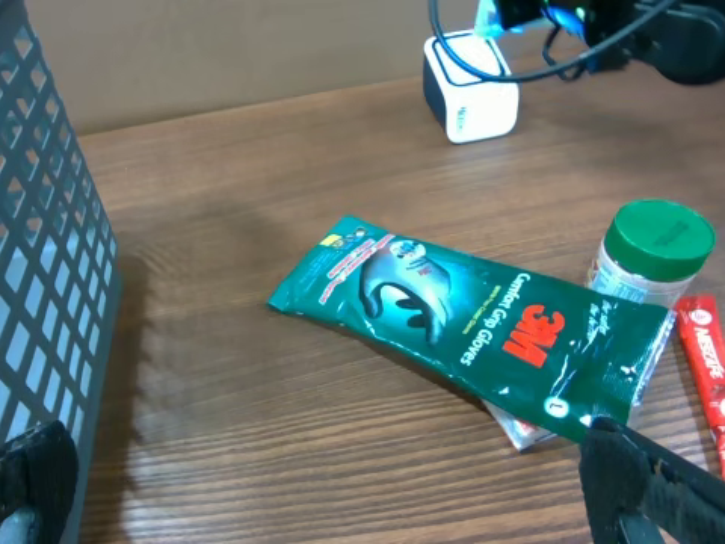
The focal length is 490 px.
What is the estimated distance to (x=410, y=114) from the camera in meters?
0.661

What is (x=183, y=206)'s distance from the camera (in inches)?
21.82

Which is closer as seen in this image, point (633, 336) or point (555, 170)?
point (633, 336)

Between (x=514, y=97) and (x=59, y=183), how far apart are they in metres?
0.484

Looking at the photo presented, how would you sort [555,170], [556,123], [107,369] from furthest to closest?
[556,123] → [555,170] → [107,369]

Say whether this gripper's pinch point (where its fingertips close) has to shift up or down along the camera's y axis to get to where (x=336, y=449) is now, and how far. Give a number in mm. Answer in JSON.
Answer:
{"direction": "down", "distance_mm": 94}

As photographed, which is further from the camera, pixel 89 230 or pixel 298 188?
pixel 298 188

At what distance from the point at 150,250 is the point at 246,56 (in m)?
0.321

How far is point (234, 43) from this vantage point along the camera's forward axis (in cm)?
64.6

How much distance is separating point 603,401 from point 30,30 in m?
0.454

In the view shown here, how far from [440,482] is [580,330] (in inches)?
5.93

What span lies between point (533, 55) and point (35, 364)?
0.758 metres

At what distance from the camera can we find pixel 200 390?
0.389 meters

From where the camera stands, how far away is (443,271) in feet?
1.402

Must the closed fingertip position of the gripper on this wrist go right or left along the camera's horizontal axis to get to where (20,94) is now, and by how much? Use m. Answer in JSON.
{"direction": "left", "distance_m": 0.204}

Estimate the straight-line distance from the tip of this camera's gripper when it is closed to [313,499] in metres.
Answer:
0.265

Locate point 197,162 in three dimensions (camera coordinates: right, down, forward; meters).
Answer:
(-0.211, -0.140, 0.613)

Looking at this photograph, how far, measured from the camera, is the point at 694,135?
0.589 meters

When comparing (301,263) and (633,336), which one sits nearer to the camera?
(633,336)

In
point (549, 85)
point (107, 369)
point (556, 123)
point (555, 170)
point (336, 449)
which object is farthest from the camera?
point (549, 85)

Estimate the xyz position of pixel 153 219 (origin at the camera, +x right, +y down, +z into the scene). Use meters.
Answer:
(-0.237, -0.059, 0.540)

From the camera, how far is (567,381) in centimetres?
34.0

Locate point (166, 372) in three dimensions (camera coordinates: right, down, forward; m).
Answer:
(-0.165, 0.085, 0.402)

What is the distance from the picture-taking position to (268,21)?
637 millimetres

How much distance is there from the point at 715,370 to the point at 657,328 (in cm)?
5.6

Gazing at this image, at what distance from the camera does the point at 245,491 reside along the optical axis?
0.334m

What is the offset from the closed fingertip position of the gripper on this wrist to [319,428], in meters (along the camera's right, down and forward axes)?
(-0.026, 0.083, 0.269)
